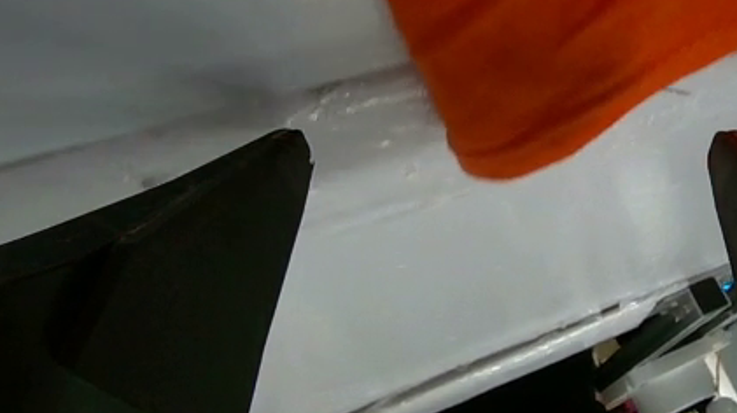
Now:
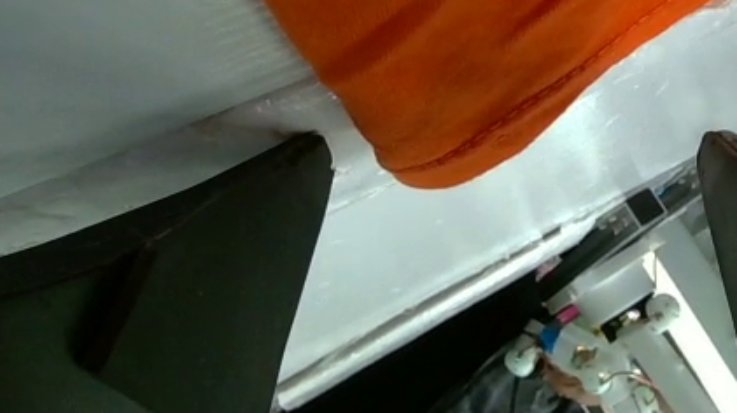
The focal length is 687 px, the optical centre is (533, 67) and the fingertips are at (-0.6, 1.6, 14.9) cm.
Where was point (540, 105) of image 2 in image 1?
[589, 113]
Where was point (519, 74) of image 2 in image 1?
[571, 77]
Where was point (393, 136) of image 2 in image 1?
[463, 114]
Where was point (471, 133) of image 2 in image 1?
[528, 127]
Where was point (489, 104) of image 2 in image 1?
[545, 101]
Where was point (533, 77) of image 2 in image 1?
[583, 83]
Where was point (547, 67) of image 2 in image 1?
[596, 76]
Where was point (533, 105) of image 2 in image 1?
[583, 112]
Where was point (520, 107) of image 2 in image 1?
[572, 111]
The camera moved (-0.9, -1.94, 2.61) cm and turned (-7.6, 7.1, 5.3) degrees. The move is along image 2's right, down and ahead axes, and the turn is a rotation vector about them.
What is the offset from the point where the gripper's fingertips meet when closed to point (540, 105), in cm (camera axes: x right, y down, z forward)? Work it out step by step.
Match in image 1: (589, 113)
Lens distortion: small
Corrected for the turn = (589, 113) rotated by (7.6, -7.1, -5.3) degrees = (504, 20)
Shift in y = 20 - 105 = -85 px
Pixels from centre = 20 - 67 = -47 px
Depth = (focal length * move down - pixels from centre * move ahead) / shift = (687 * (-1.94) - (-47) * 2.61) / (-85) = (-1332.78 - (-122.67)) / (-85) = -1210.11 / (-85) = 14.2 cm
Right of the camera = (x - centre x) * depth / focal length = (540 - 533) * 14.2 / 687 = 0.1 cm
Down from the camera = (y - centre y) * depth / focal length = (105 - 67) * 14.2 / 687 = 0.8 cm
Offset = (right, down, depth) - fingertips = (0.1, 0.8, 14.2) - (-0.6, 1.6, 14.9) = (0.7, -0.8, -0.7) cm
Between the fingers? maybe
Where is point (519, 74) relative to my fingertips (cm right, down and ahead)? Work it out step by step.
Match in image 1: (571, 77)
Lens distortion: small
Corrected for the turn = (571, 77) rotated by (7.6, -7.1, -5.3) degrees = (482, -14)
Shift in y = -14 - 74 = -88 px
Pixels from centre = -14 - 67 = -81 px
Depth = (focal length * move down - pixels from centre * move ahead) / shift = (687 * (-1.94) - (-81) * 2.61) / (-88) = (-1332.78 - (-211.41)) / (-88) = -1121.37 / (-88) = 12.7 cm
Right of the camera = (x - centre x) * depth / focal length = (519 - 533) * 12.7 / 687 = -0.3 cm
Down from the camera = (y - centre y) * depth / focal length = (74 - 67) * 12.7 / 687 = 0.1 cm
Offset = (right, down, depth) - fingertips = (-0.3, 0.1, 12.7) - (-0.6, 1.6, 14.9) = (0.3, -1.5, -2.2) cm
Between the fingers? no
